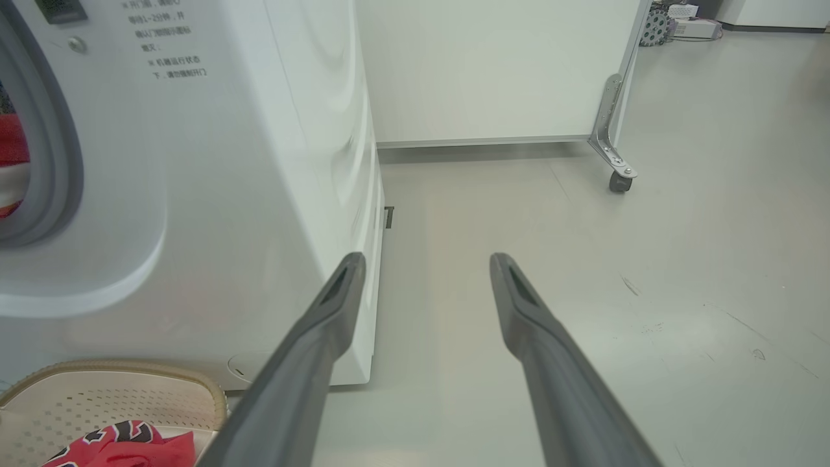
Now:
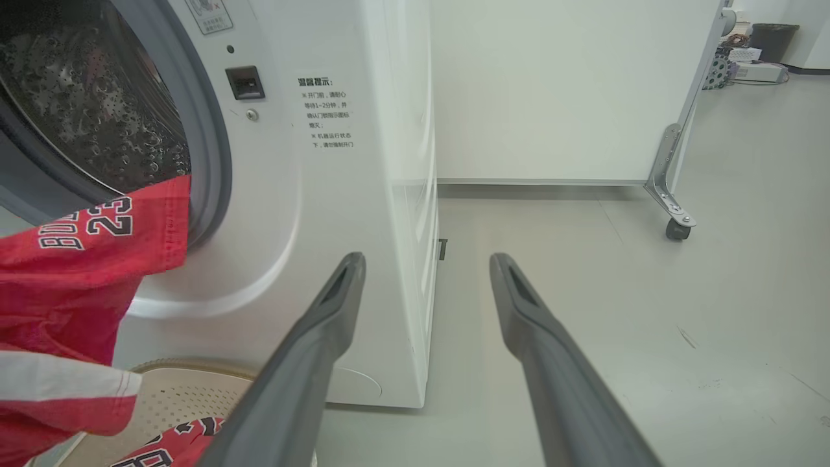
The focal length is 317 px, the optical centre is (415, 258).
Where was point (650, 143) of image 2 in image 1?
[592, 94]
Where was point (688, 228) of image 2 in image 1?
[630, 179]
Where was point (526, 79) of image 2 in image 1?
[464, 27]
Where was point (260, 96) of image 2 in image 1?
[80, 17]
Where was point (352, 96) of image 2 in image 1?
[190, 5]
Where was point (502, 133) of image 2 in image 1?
[443, 89]
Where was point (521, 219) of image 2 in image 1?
[469, 181]
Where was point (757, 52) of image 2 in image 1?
[694, 8]
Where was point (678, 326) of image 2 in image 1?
[621, 276]
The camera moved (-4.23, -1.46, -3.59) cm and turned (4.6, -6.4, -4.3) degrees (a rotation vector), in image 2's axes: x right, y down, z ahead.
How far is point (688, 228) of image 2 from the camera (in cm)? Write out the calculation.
Same point in image 1: (630, 179)
Lens distortion: small
Without the rotation = (630, 179) rotated by (-4.6, 6.4, 4.3) degrees = (687, 219)
Parallax in y = 219 − 228 = -9 px, too small to triangulate
Estimated depth ≈ 71.2 cm
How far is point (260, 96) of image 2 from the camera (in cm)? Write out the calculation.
Same point in image 1: (80, 17)
Lens distortion: too large to triangulate
Estimated depth ≈ 22.0 cm
